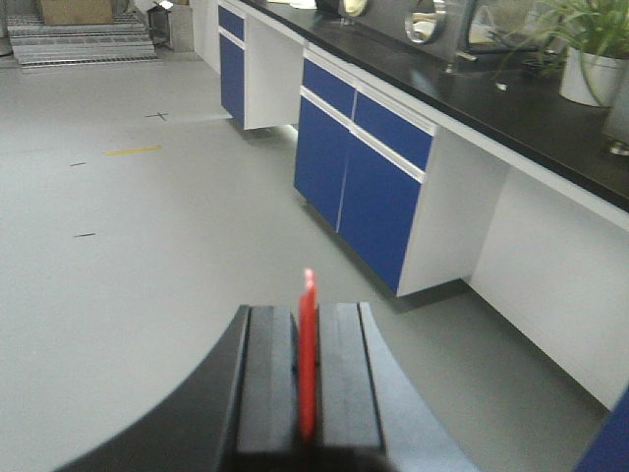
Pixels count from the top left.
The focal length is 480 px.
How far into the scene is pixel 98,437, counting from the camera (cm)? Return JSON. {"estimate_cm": 117.8}
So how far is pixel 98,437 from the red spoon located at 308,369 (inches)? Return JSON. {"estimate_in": 51.2}
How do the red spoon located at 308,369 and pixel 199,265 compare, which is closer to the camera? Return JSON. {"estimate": "red spoon located at 308,369"}
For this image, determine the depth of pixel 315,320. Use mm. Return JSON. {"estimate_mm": 101}
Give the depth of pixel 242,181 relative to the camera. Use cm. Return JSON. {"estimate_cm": 227.2}
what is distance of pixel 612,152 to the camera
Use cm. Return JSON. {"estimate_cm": 98.4}
